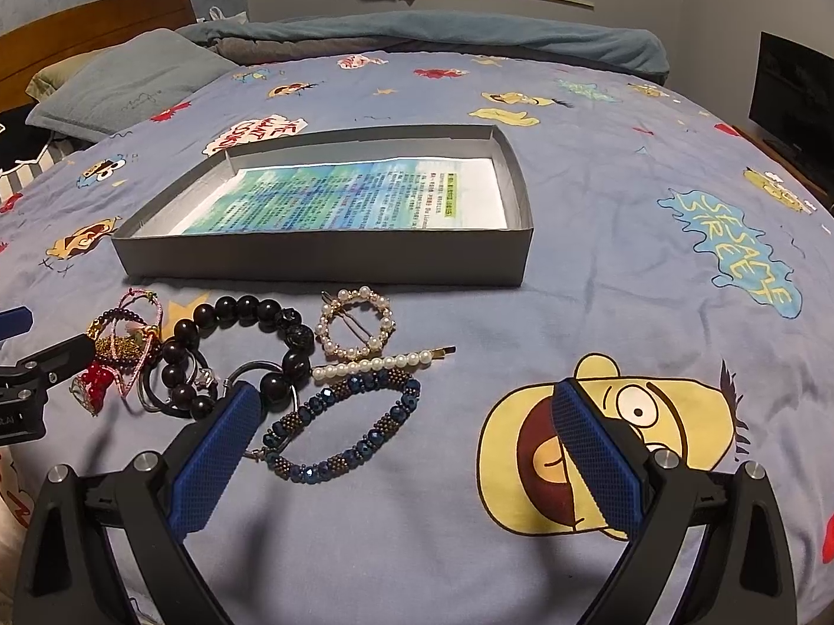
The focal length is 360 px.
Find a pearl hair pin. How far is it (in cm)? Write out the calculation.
Position in the image: (411, 360)
Edge pixels: (312, 374), (446, 355)
Span in pixels = sqrt((446 - 312)^2 + (374 - 355)^2) = 135 px
Actual span ≈ 6.3 cm
Distance from the camera = focal length * actual span / span in pixels = 360 * 6.3 / 135 = 16.8 cm
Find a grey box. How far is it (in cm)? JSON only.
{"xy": [428, 256], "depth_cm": 18.3}
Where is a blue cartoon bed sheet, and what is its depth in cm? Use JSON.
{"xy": [689, 283], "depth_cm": 19.0}
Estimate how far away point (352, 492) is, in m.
0.131
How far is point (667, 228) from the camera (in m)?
0.236
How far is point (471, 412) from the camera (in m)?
0.147
